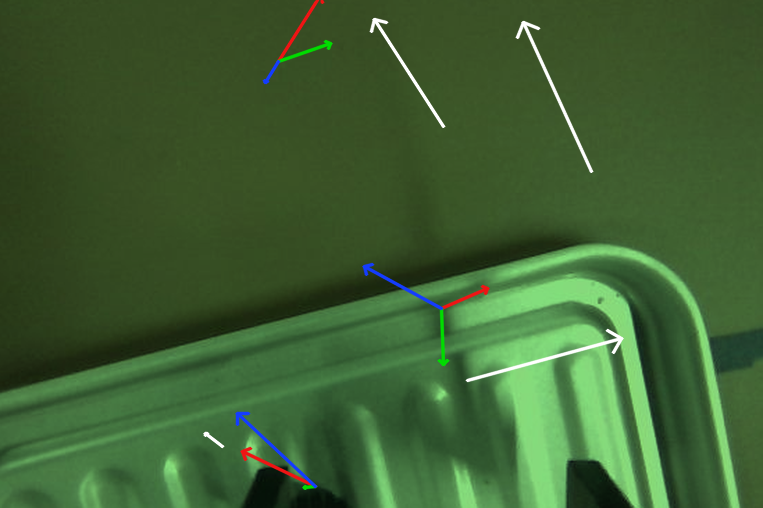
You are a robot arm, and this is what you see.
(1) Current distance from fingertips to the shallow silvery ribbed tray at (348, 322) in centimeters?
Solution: ~4.7 cm
